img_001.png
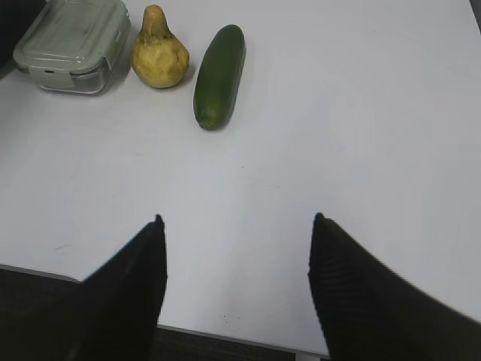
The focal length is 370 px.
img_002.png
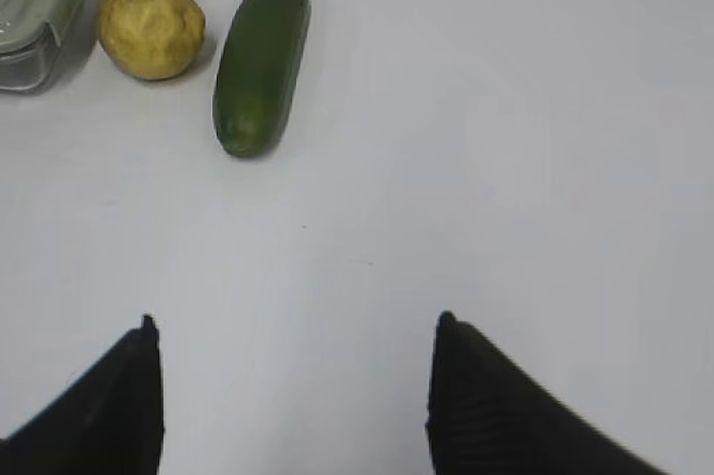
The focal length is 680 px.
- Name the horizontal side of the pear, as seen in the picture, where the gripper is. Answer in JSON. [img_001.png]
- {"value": "right"}
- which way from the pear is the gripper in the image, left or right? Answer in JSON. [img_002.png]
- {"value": "right"}
